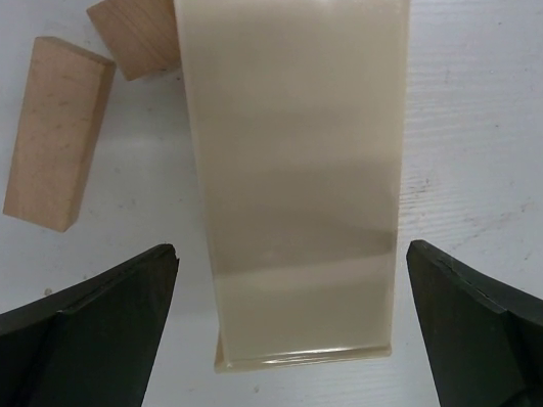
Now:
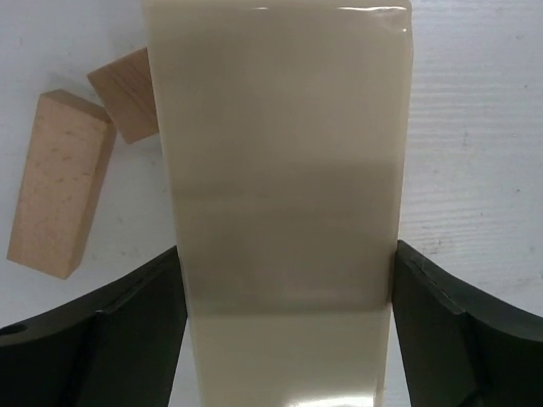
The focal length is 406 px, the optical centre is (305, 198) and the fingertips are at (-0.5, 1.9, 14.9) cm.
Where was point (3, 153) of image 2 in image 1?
out of view
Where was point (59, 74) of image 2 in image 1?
[54, 19]
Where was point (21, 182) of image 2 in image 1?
[17, 130]
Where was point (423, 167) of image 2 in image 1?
[411, 105]
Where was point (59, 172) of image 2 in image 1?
[56, 118]
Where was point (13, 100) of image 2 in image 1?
[6, 47]
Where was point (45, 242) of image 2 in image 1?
[42, 194]
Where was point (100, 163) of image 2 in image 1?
[98, 106]
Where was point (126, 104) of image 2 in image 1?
[126, 40]
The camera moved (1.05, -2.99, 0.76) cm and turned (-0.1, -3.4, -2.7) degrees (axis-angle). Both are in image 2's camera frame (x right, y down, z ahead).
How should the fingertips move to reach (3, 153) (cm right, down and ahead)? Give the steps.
Match in image 1: out of view, so can't triangulate
Estimated depth ≈ 19.1 cm
Right of the camera ≈ -14.4 cm
Down from the camera ≈ -2.1 cm
Offset = (right, down, depth) − fingertips = (-14.4, -2.1, 19.1) − (-0.5, 1.9, 14.9) = (-13.9, -4.0, 4.2) cm
Between the fingers? no
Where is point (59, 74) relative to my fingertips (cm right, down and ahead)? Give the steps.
Match in image 1: (54, 19)
Lens distortion: small
With the camera's turn undone = (54, 19) rotated by (0.1, 3.4, 2.7) degrees = (94, 13)
Disparity in y = 13 − 74 = -61 px
Pixels from centre = 13 − 198 = -185 px
Depth = (focal length × move down − pixels from centre × move ahead) ÷ disparity = (406 × (-2.99) − (-185) × 0.76) ÷ (-61) = (-1213.94 − (-140.6)) ÷ (-61) = -1073.34 ÷ (-61) = 17.6 cm
Right of the camera ≈ -10.9 cm
Down from the camera ≈ -5.4 cm
Offset = (right, down, depth) − fingertips = (-10.9, -5.4, 17.6) − (-0.5, 1.9, 14.9) = (-10.4, -7.3, 2.7) cm
Between the fingers? no
